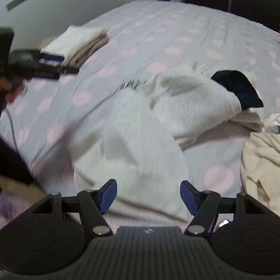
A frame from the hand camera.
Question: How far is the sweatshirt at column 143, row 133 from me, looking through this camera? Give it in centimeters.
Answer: The sweatshirt at column 143, row 133 sits about 33 centimeters away.

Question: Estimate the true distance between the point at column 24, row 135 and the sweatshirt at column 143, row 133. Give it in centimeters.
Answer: Straight line: 48 centimeters.

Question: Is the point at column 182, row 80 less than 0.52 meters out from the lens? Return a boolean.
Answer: true

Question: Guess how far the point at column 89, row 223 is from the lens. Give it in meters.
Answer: About 0.06 meters from the camera.

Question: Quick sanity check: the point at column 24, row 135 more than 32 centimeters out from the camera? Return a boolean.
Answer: true

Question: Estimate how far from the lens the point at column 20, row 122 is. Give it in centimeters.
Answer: About 54 centimeters from the camera.

